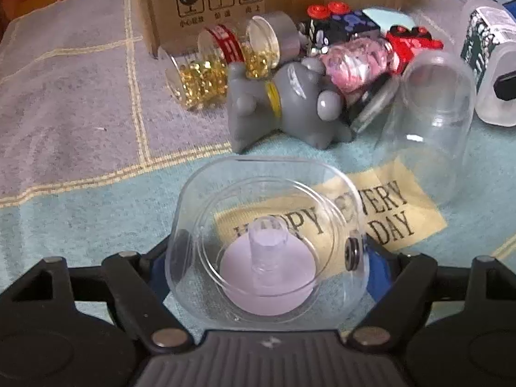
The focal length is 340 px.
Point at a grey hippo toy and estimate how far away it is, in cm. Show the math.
Position in the image: (301, 102)
Edge pixels: (227, 109), (343, 101)
Apparent size = √((343 - 227)² + (109 - 101)²) = 116 px
Physical size ≈ 6.3 cm
Distance from the camera = focal length · physical size / apparent size = 340 · 6.3 / 116 = 18.5 cm
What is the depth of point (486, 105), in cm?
19.8
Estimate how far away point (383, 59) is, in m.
0.235
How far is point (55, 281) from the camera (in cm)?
7.2
